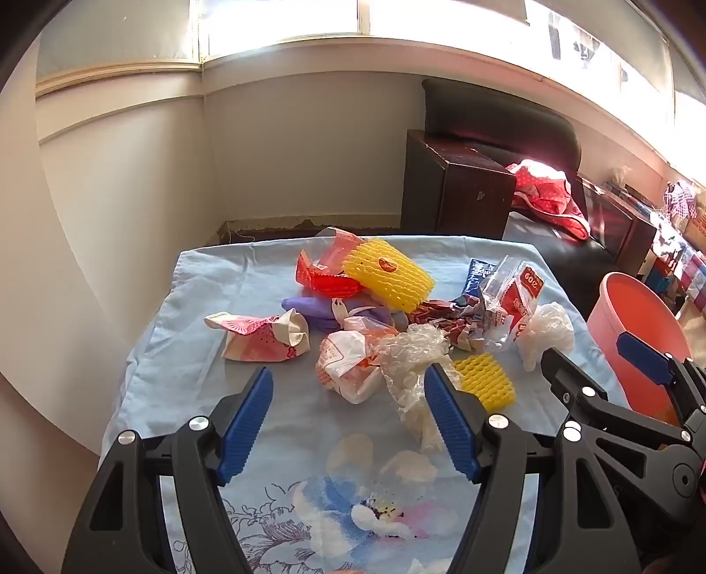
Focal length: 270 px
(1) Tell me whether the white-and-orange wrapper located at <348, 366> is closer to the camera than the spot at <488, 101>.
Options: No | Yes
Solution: Yes
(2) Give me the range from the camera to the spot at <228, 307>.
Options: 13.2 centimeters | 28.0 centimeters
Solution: 28.0 centimeters
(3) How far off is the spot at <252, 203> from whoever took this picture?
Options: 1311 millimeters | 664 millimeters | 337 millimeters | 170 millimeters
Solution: 1311 millimeters
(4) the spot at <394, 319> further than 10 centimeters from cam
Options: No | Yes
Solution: Yes
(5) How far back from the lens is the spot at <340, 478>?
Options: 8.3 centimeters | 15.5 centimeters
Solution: 15.5 centimeters
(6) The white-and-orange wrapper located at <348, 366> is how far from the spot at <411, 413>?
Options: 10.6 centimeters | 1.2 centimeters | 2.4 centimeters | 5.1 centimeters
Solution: 5.1 centimeters
